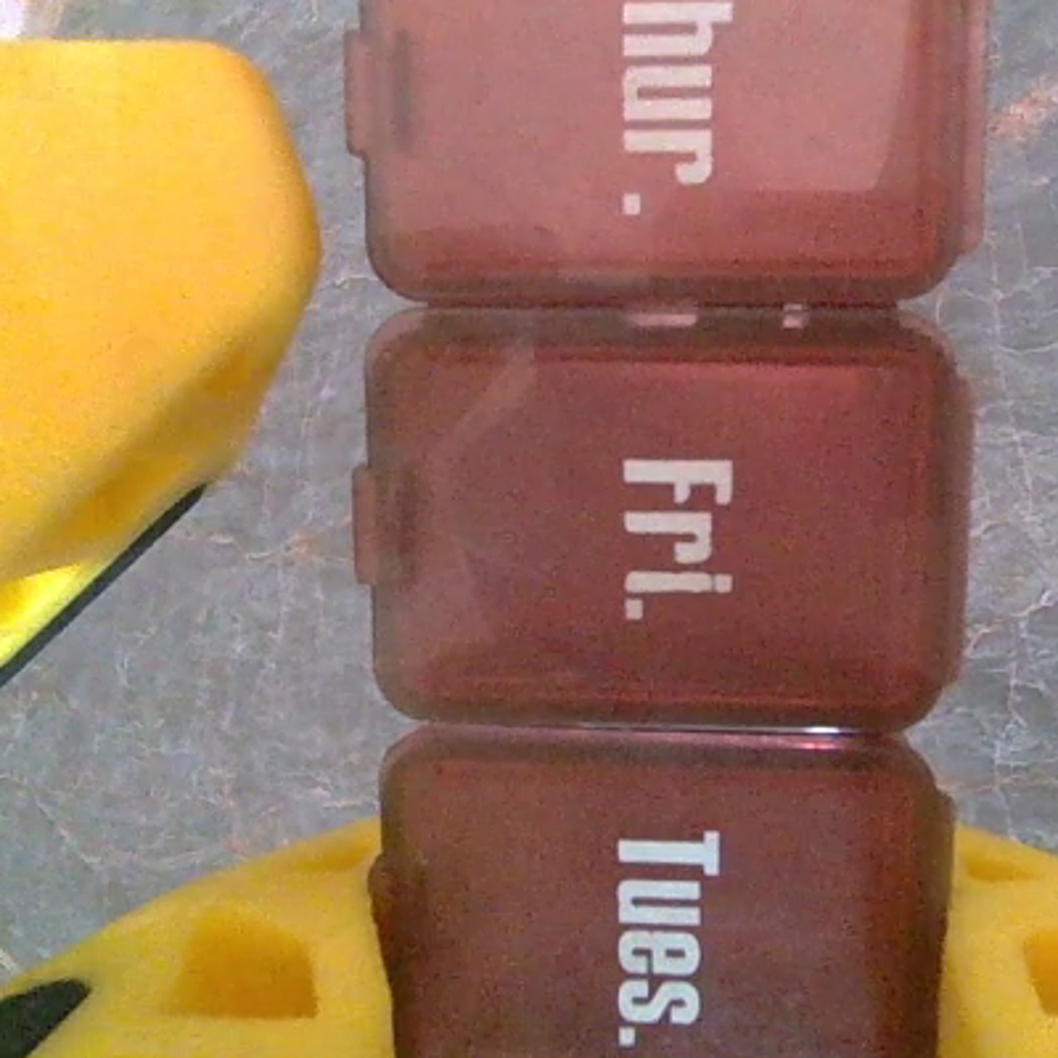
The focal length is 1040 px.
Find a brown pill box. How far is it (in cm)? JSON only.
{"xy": [651, 78], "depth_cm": 6.4}
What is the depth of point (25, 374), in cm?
6.3
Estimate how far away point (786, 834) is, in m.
0.07
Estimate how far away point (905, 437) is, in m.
0.07
